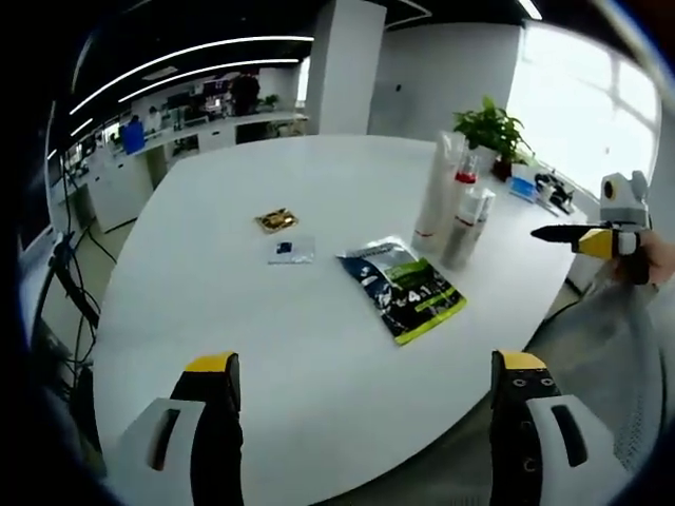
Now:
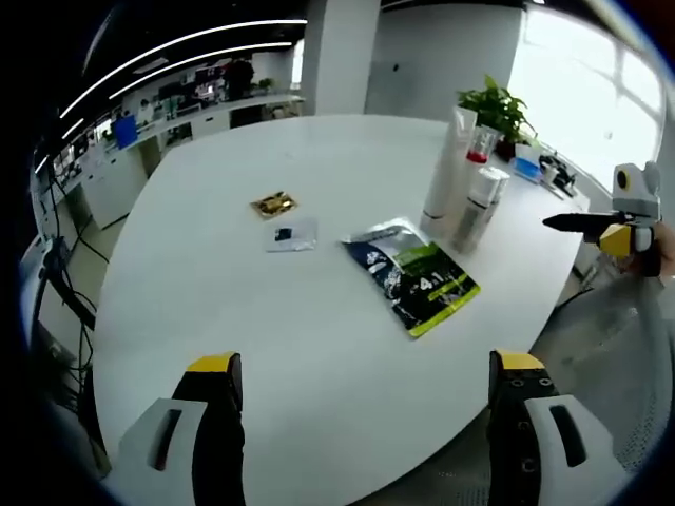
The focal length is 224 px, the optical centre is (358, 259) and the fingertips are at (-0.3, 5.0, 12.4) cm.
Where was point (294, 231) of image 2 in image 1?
[293, 245]
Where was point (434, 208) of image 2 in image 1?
[424, 226]
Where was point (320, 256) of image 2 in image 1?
[317, 269]
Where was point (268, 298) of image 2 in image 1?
[267, 305]
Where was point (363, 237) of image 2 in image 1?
[357, 253]
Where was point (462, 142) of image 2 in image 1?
[450, 164]
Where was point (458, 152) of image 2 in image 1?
[446, 173]
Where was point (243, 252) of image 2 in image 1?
[246, 262]
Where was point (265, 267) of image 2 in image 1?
[265, 278]
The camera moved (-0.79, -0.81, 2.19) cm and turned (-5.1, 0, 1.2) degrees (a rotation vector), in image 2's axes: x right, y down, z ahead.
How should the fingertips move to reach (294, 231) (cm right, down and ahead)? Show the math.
Match in image 1: (293, 245)
Lens distortion: small
Corrected for the turn = (293, 245) rotated by (5.1, 0, -1.2) degrees = (292, 226)
Parallax in y = 226 - 231 = -5 px, too small to triangulate
Depth by eye ~ 29.2 cm
Right of the camera ~ -8.8 cm
Down from the camera ~ -3.7 cm
From the fingertips = (right, down, depth) - fingertips = (-8.8, -3.7, 29.2) - (-0.3, 5.0, 12.4) = (-8.5, -8.7, 16.8) cm
Between the fingers? no
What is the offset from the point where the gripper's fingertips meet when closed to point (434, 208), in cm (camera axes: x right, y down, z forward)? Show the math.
Match in image 1: (424, 226)
Lens distortion: too large to triangulate
Depth by eye ~ 28.4 cm
Right of the camera ~ 10.1 cm
Down from the camera ~ -6.9 cm
From the fingertips = (right, down, depth) - fingertips = (10.1, -6.9, 28.4) - (-0.3, 5.0, 12.4) = (10.4, -11.9, 16.0) cm
Between the fingers? no
